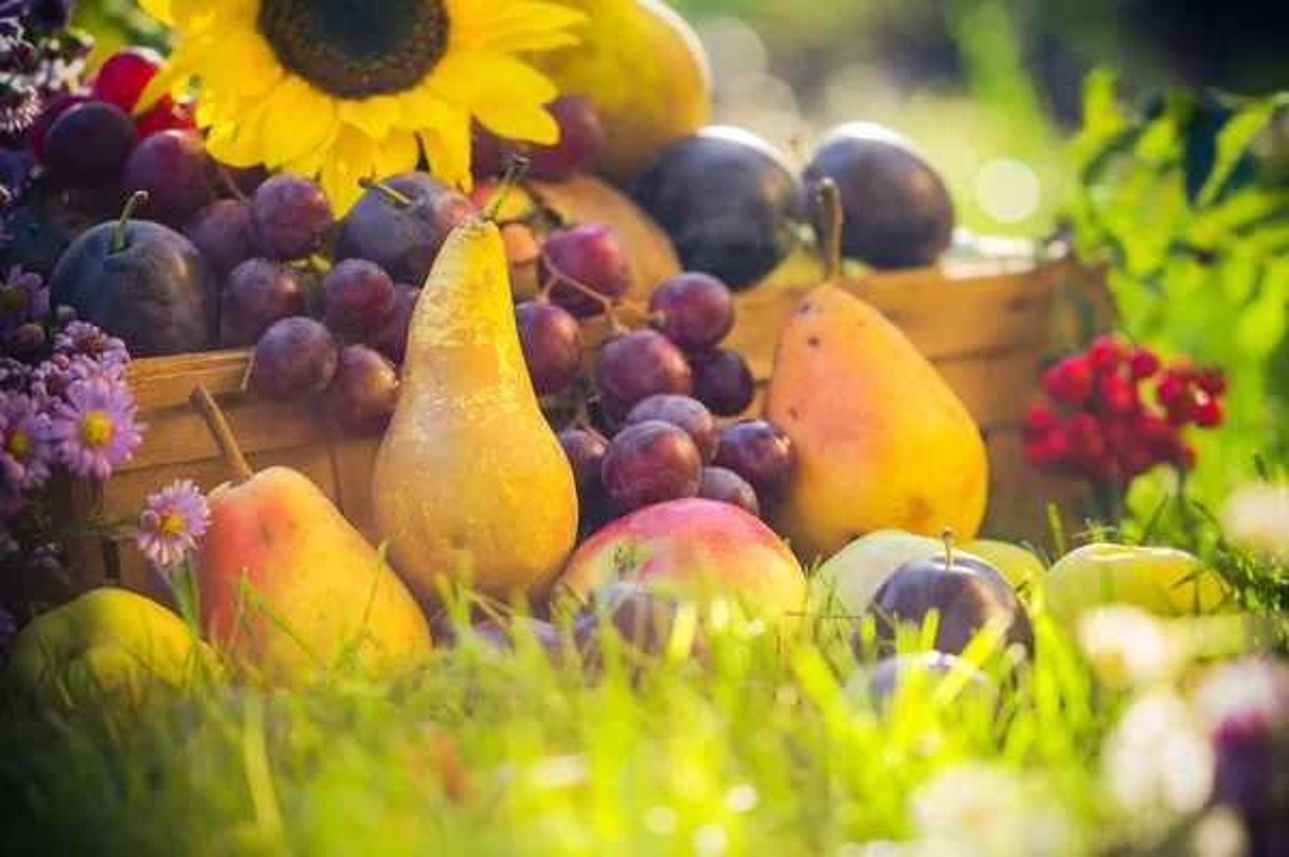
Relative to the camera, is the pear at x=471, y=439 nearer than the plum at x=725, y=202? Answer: yes
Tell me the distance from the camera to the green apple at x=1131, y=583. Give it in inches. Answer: 24.1 inches
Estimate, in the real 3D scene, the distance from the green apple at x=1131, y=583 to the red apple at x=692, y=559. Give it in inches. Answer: 5.3 inches
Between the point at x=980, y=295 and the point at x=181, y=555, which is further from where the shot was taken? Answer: the point at x=980, y=295
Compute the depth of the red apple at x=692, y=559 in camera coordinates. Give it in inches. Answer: 24.2 inches
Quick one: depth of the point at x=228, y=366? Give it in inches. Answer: 25.2 inches
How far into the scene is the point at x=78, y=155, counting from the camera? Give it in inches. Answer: 27.3 inches
